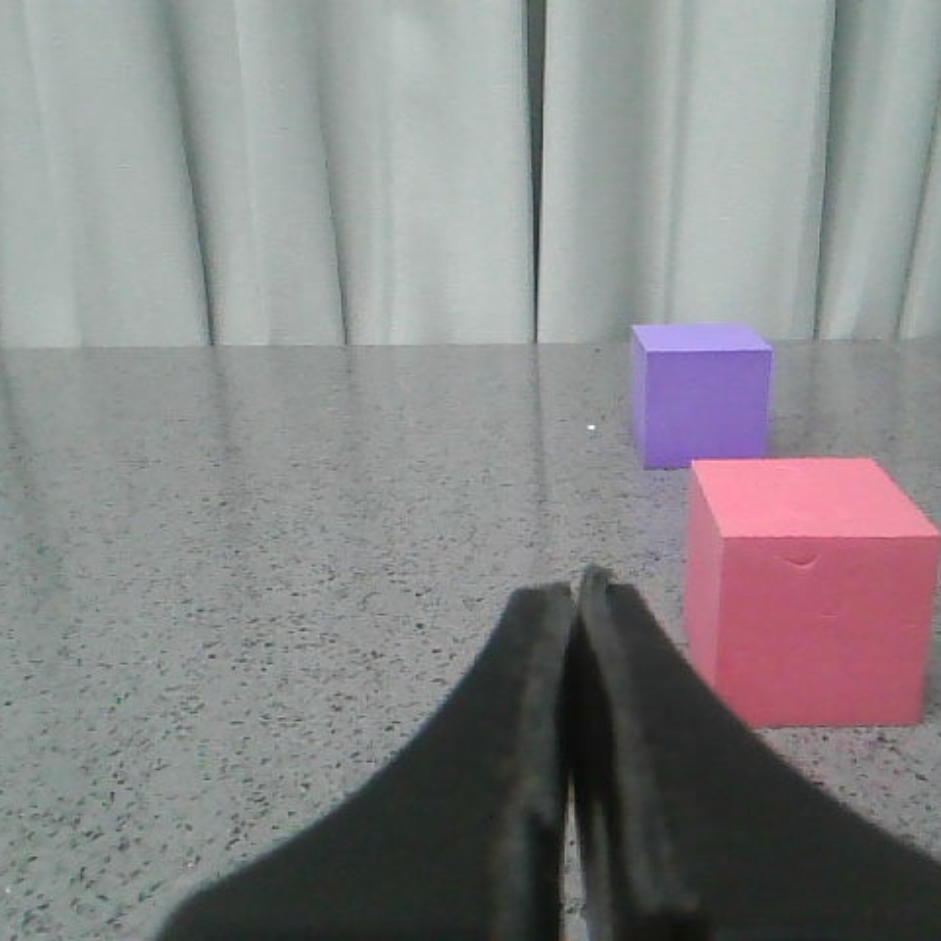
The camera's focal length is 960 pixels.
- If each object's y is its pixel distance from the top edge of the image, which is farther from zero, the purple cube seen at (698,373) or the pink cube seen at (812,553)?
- The pink cube.
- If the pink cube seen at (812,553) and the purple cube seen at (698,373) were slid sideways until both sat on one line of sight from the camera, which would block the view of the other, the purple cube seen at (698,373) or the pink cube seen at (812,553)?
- The pink cube.
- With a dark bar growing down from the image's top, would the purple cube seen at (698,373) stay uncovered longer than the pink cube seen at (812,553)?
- No.
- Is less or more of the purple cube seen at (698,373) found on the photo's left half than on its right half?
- Less.
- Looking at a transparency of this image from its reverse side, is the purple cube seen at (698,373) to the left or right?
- Left.
